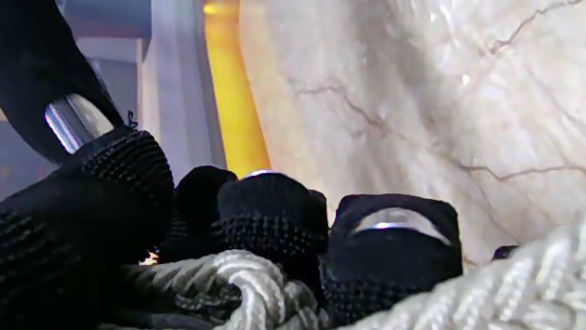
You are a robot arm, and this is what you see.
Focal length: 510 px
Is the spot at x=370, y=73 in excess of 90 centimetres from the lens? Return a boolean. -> false
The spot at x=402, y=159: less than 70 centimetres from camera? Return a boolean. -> true
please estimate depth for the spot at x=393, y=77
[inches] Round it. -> Maybe 14 inches.
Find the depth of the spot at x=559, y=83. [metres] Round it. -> The camera is 0.21 metres from the spot at x=559, y=83.
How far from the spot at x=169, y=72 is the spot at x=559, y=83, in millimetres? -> It's about 659 millimetres.
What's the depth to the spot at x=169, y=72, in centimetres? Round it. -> Maybe 79 centimetres.
